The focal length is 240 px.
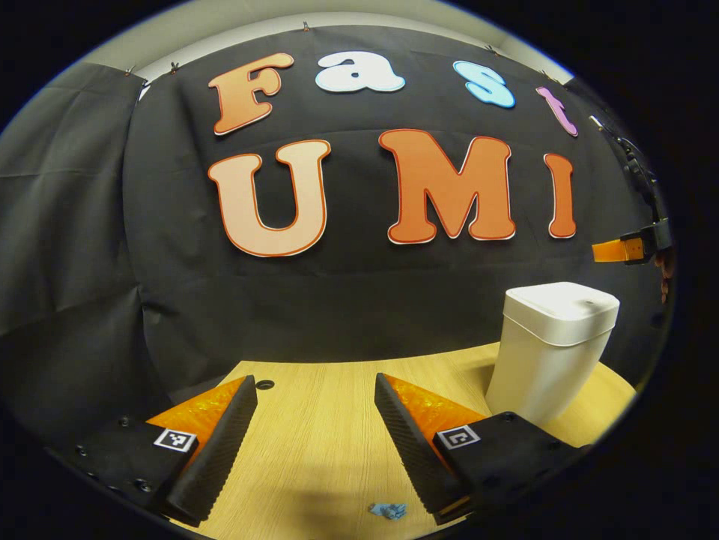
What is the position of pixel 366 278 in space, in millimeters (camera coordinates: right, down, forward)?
(10, 13, 320)

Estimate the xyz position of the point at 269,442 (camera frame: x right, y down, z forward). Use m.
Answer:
(-0.089, 0.221, 0.189)

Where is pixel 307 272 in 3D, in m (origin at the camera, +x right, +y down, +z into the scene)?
(-0.070, 0.004, 0.316)

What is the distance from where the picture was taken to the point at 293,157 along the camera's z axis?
268mm

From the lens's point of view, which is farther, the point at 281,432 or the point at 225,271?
the point at 225,271

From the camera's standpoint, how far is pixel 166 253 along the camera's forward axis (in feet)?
0.914

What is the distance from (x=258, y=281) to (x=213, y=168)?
0.206 metres

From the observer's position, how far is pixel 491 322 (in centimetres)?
34.8

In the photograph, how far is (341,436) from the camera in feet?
0.681

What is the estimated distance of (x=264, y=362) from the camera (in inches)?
14.53

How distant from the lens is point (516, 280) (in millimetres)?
317

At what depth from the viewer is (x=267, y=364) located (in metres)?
0.362

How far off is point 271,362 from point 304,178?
34.0cm

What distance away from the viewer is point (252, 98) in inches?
9.36

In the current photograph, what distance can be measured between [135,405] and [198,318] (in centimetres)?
22.6

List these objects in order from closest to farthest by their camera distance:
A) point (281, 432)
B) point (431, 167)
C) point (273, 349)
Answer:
1. point (281, 432)
2. point (431, 167)
3. point (273, 349)

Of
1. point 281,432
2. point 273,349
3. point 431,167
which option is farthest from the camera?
point 273,349

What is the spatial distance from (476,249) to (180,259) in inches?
17.16

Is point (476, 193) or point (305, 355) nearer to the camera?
point (476, 193)

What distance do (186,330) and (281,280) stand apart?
20.5cm

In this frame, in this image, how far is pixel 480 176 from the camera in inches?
10.69

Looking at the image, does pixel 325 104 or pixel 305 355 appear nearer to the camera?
pixel 325 104

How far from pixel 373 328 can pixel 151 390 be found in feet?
1.330
